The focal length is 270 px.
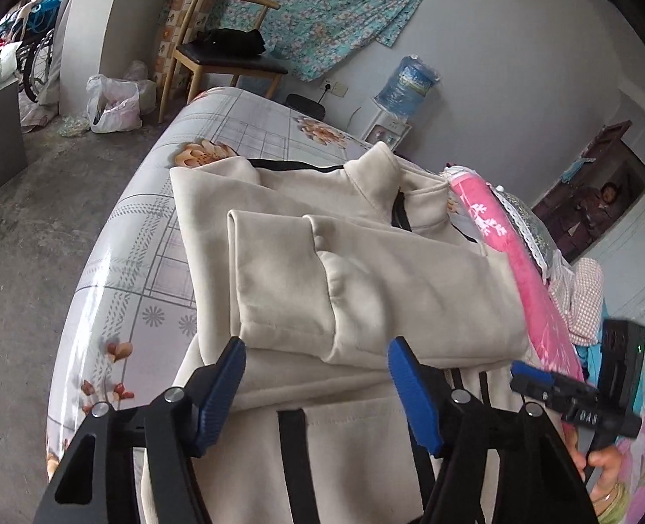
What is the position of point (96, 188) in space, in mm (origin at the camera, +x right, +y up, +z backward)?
(-769, 268, -661)

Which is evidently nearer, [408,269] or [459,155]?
[408,269]

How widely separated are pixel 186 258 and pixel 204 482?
151mm

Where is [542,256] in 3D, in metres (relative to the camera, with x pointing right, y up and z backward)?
(0.589, 0.026, -0.545)

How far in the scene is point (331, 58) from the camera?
1.263 m

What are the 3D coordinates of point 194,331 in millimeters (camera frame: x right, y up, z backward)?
(-82, -44, -154)

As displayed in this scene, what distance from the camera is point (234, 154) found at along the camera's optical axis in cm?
28.2

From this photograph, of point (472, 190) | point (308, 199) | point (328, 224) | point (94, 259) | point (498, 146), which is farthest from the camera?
point (498, 146)

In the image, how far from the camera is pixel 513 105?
4.752ft

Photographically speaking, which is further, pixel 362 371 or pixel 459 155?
pixel 459 155

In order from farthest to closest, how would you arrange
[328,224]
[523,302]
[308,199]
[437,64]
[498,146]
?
[498,146] → [437,64] → [523,302] → [308,199] → [328,224]

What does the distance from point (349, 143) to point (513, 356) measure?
1.462 feet

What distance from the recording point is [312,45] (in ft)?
3.987

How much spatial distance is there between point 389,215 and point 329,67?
1.467 meters

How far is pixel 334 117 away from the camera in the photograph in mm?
1612

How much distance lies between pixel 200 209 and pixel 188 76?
1504mm

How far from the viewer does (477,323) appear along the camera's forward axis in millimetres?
273

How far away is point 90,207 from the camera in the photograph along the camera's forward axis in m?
0.615

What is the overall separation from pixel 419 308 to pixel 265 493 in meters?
0.205

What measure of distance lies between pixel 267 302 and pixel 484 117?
7.307 feet

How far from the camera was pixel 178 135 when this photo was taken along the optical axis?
10.52 inches

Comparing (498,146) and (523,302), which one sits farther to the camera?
(498,146)

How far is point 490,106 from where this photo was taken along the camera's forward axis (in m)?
1.492
